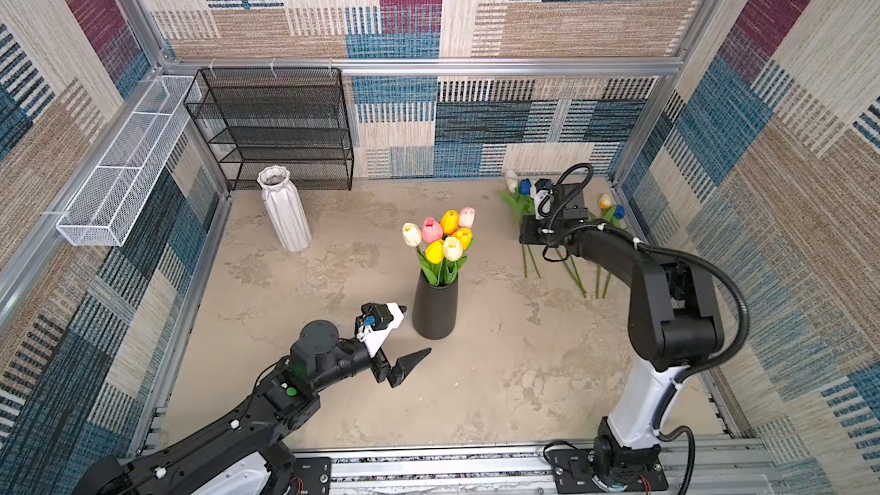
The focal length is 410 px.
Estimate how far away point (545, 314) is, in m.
0.965
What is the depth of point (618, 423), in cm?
65.3
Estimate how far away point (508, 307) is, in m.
0.970
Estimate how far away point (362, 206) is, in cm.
118.4
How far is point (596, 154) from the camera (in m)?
1.239
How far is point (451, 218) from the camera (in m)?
0.722
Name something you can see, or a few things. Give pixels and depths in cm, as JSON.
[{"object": "yellow orange tulip", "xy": [450, 219], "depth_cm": 72.2}, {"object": "black cylindrical vase", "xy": [439, 303], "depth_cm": 88.6}, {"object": "white ribbed ceramic vase", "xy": [299, 236], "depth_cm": 104.3}, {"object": "black wire shelf rack", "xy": [310, 140], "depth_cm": 117.3}]
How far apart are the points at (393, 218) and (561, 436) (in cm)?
64.5
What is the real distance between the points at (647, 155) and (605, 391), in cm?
66.8
